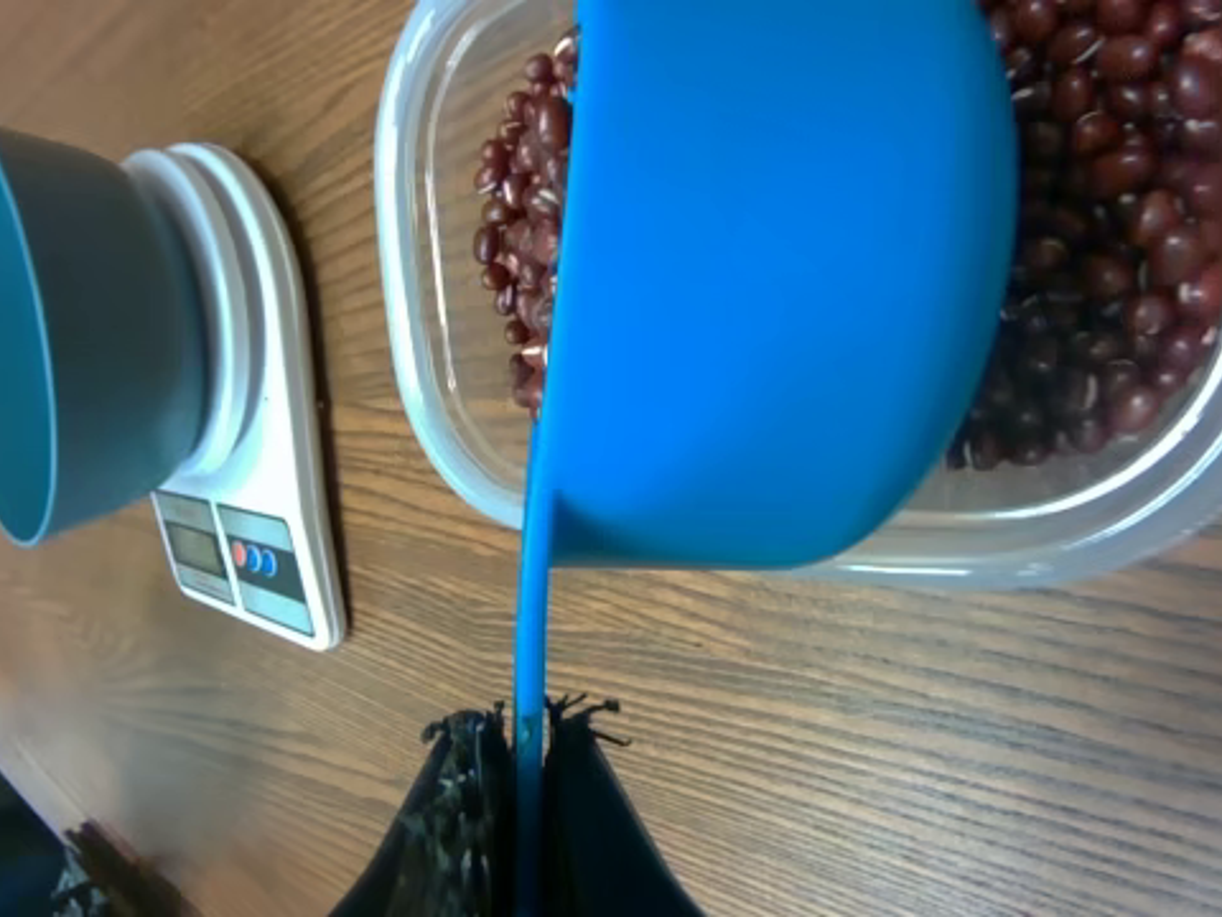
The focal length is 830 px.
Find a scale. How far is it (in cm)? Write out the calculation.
Pixel: (245, 523)
Edge pixels: (196, 144), (257, 624)
Size in pixels = sqrt((257 - 196)^2 + (624 - 144)^2) = 484 px
Real size: about 21.7 cm
Distance = focal length * real size / size in pixels = 830 * 21.7 / 484 = 37.2 cm
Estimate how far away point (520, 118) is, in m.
0.183
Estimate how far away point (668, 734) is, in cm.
24.7
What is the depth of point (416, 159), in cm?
18.2
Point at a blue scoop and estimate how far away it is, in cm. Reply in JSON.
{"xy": [793, 202], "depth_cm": 8.9}
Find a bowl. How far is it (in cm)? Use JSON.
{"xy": [1014, 526], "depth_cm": 11.1}
